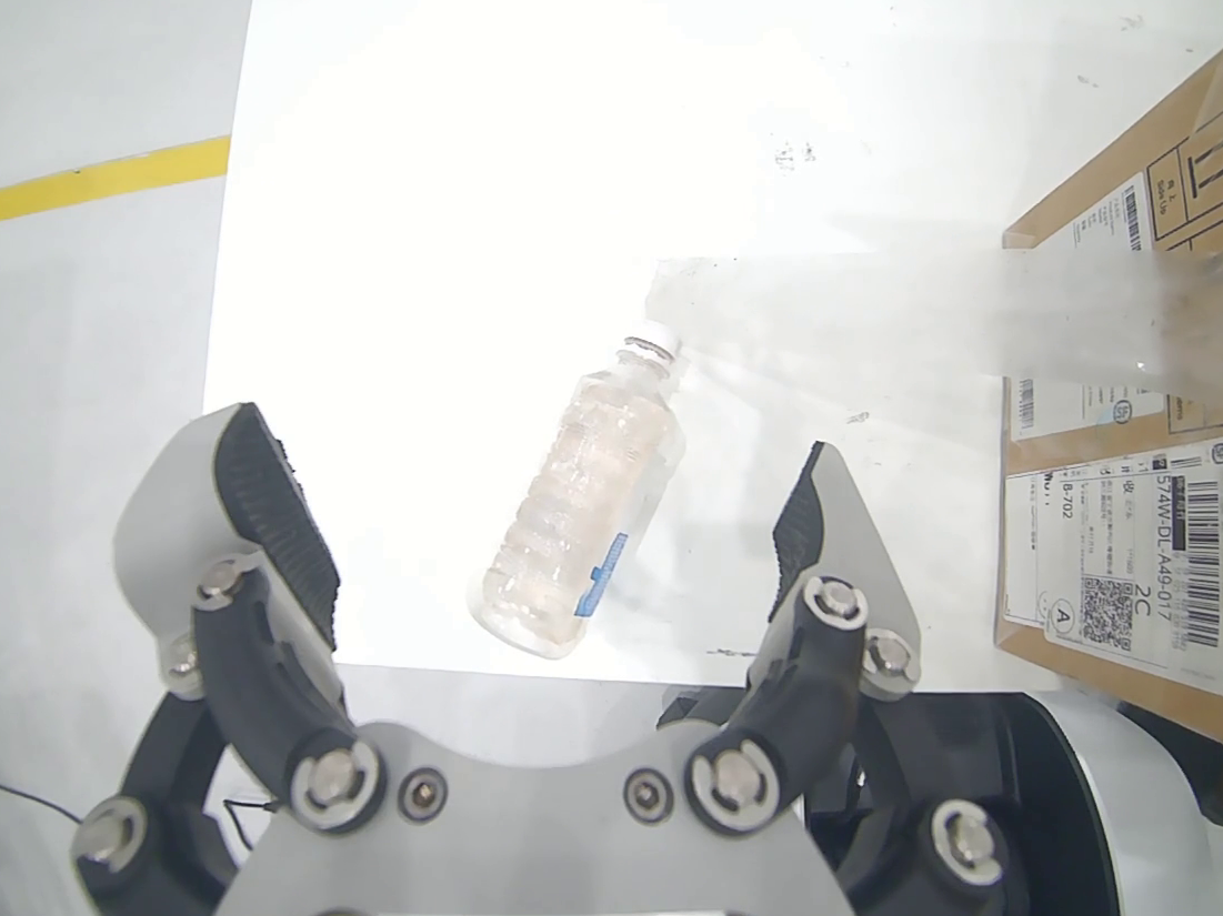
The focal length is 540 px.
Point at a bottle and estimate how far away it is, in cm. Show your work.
Location: (612, 459)
Opposite edges: (517, 647), (672, 333)
Apparent size = √((672 − 517)² + (647 − 333)²) = 350 px
Physical size ≈ 18.0 cm
Distance = focal length × physical size / apparent size = 540 × 18.0 / 350 = 27.8 cm
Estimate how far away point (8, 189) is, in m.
1.26
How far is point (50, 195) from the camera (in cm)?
123.2
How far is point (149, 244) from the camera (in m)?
1.15
